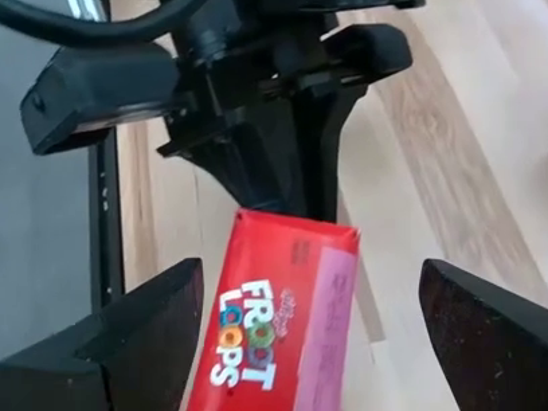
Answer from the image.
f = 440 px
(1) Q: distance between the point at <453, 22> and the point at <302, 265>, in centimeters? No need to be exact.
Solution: 28 centimeters
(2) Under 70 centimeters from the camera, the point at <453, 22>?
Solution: yes
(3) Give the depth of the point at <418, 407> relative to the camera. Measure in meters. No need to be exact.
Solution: 0.22 meters
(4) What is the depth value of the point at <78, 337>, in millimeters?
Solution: 65 millimeters
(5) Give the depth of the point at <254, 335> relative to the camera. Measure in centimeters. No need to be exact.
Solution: 10 centimeters
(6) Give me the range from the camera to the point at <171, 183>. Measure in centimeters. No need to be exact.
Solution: 29 centimeters
